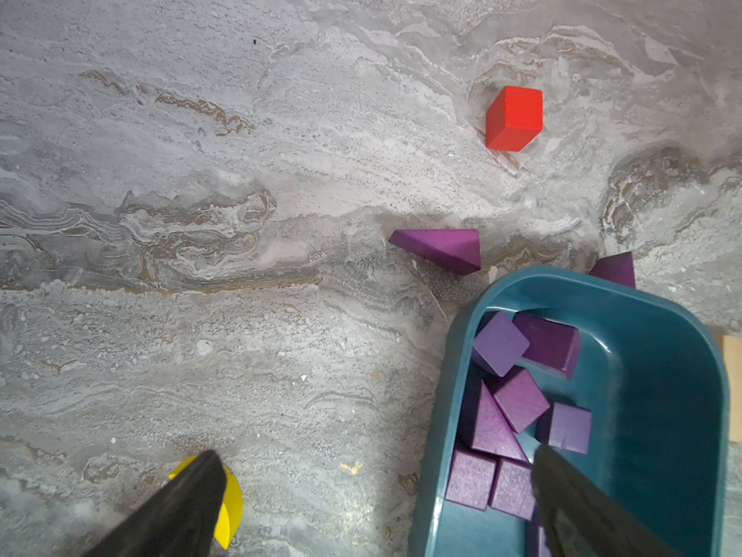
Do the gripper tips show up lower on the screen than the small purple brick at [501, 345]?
yes
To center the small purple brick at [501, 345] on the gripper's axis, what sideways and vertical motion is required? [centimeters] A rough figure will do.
right: 8 centimeters, down: 4 centimeters
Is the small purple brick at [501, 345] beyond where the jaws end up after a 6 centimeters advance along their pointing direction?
yes
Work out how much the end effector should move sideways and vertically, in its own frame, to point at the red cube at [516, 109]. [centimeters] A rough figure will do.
right: 10 centimeters, up: 9 centimeters
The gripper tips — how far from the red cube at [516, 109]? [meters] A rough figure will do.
roughly 0.23 meters
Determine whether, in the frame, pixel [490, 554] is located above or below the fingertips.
below
